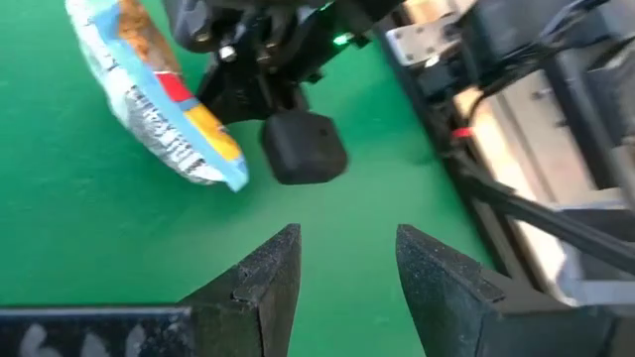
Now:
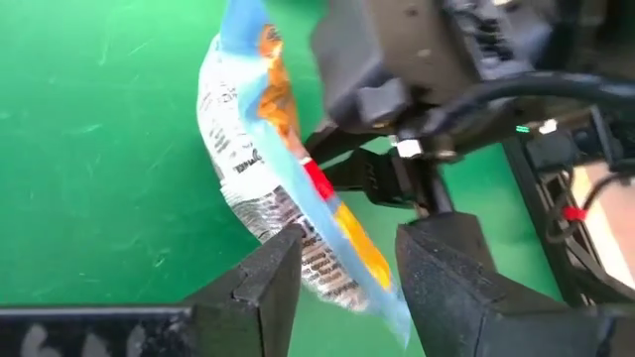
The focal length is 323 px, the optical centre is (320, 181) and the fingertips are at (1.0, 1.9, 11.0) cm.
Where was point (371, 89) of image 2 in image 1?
[190, 12]
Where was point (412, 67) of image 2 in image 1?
out of view
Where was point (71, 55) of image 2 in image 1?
out of view
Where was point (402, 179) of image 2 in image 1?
[267, 97]
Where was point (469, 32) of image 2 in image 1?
out of view
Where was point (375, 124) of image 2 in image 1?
[198, 38]
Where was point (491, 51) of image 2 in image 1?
out of view
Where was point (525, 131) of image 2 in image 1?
[345, 43]
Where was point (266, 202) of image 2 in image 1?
[130, 99]
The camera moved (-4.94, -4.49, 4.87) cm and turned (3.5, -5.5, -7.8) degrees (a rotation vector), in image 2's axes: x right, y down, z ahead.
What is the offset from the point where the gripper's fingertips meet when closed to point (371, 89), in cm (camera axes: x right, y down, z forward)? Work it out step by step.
Match in image 1: (190, 12)
Lens distortion: small
Without the rotation = (190, 12) rotated by (-3.5, 5.5, 7.8) degrees = (249, 28)
Parallax in x = 249 - 371 = -122 px
Pixels from centre = 249 - 320 = -71 px
Depth = (focal length * move right - pixels from centre * move ahead) / parallax = (323 * (-4.94) - (-71) * 4.87) / (-122) = (-1595.62 - (-345.77)) / (-122) = -1249.85 / (-122) = 10.2 cm
Right of the camera = (x - centre x) * depth / focal length = (371 - 320) * 10.2 / 323 = 1.6 cm
Down from the camera = (y - centre y) * depth / focal length = (89 - 181) * 10.2 / 323 = -2.9 cm
Offset = (right, down, depth) - fingertips = (1.6, -2.9, 10.2) - (1.0, 1.9, 11.0) = (0.6, -4.8, -0.8) cm
Between the fingers? no
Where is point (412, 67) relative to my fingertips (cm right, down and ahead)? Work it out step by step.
Match in image 1: out of view, so can't triangulate
Depth by eye ≈ 10.8 cm
Right of the camera = (x - centre x) * depth / focal length = (412 - 320) * 10.8 / 323 = 3.1 cm
Down from the camera = (y - centre y) * depth / focal length = (67 - 181) * 10.8 / 323 = -3.8 cm
Offset = (right, down, depth) - fingertips = (3.1, -3.8, 10.8) - (1.0, 1.9, 11.0) = (2.1, -5.7, -0.2) cm
Between the fingers? no
